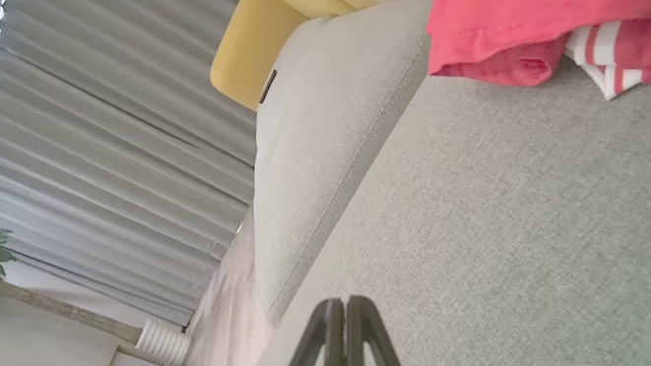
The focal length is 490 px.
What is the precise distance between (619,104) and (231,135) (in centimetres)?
384.2

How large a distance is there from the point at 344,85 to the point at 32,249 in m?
4.049

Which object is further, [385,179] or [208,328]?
[208,328]

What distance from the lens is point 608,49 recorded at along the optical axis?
186 millimetres

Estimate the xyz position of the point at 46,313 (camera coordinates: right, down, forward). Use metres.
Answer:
(-2.068, 0.957, 3.502)

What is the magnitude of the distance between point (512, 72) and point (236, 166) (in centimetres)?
381.9

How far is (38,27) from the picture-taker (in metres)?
3.568

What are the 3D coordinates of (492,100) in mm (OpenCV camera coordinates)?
(94, -45, 282)

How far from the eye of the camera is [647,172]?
0.165m

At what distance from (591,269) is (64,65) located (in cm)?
407.7

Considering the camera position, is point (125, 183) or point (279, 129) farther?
point (125, 183)

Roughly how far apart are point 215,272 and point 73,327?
1.183 metres

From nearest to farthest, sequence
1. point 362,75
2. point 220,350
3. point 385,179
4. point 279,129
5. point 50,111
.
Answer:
1. point 385,179
2. point 362,75
3. point 279,129
4. point 220,350
5. point 50,111

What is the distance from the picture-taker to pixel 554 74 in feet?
0.790

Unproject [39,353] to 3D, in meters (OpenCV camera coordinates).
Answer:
(-1.931, 1.139, 3.135)

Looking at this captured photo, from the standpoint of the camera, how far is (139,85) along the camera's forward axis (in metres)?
3.746

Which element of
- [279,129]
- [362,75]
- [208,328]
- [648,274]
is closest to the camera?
[648,274]

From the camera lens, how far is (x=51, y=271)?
13.211 feet

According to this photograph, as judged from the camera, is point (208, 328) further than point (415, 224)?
Yes

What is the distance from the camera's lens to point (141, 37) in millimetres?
3673

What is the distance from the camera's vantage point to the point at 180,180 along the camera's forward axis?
13.020 feet

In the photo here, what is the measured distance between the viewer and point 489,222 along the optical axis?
224 mm

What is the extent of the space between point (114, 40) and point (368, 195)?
3.721 m
